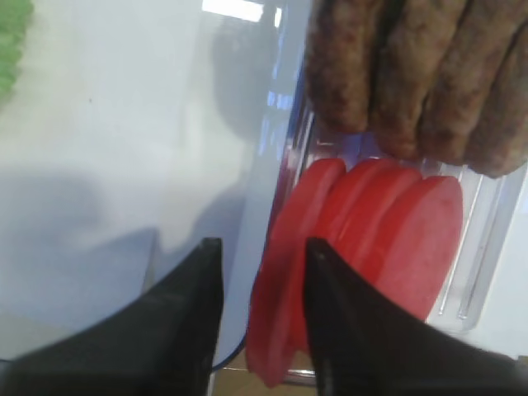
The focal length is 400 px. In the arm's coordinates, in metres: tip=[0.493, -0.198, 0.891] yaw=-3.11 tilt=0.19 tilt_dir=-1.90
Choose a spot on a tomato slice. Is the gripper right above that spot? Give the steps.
Tomato slice: pixel (270, 352)
Going straight down, the gripper lands at: (254, 212)
Error right in the image ≈ 0.002 m
Error up in the image ≈ -0.029 m
Image right, in the arm's axes = (cos(yaw), sin(yaw)) = (cos(-3.11), sin(-3.11)) = (-1.000, -0.032)
Image up, in the arm's axes = (-sin(yaw), cos(yaw)) = (0.032, -1.000)
Move = error right * image right + error up * image up = 0.002 * (-1.000, -0.032) + (-0.029) * (0.032, -1.000) = (-0.003, 0.029) m
New position = tip + move = (0.493, -0.198) + (-0.003, 0.029) = (0.490, -0.169) m
Length of the move = sqrt((-0.003)^2 + 0.029^2) = 0.029 m
Lined up (within 0.02 m)? 0.029 >= 0.02, so no
